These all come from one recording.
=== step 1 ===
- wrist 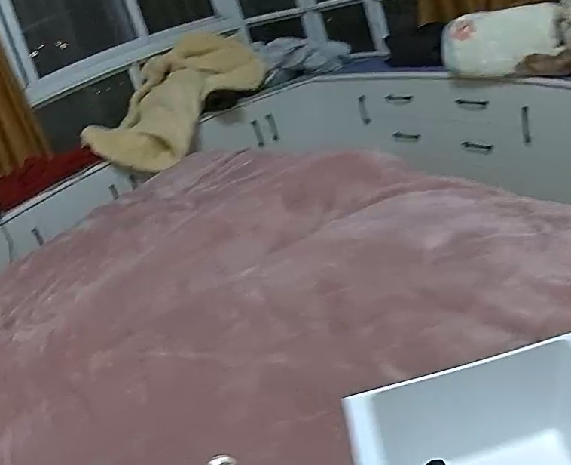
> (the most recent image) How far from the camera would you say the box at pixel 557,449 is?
0.30 m.
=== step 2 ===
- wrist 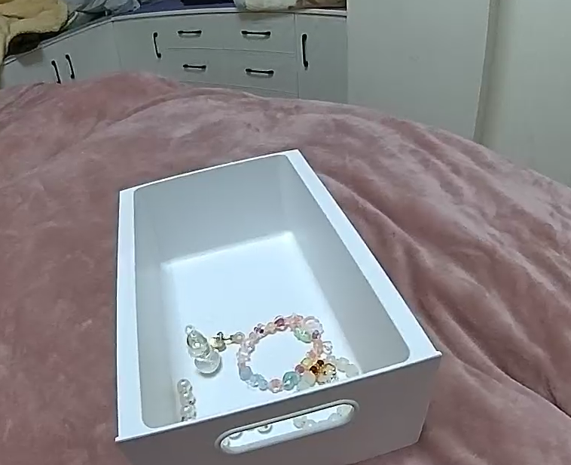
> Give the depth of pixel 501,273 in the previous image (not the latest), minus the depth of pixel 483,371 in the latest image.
0.17 m.
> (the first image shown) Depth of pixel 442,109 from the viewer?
1.69 m.
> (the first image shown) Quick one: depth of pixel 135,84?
2.34 m.
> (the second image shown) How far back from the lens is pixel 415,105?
1.22 m.
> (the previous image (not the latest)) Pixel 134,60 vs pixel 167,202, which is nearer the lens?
Pixel 167,202.
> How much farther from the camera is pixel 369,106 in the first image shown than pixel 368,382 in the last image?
1.76 m.
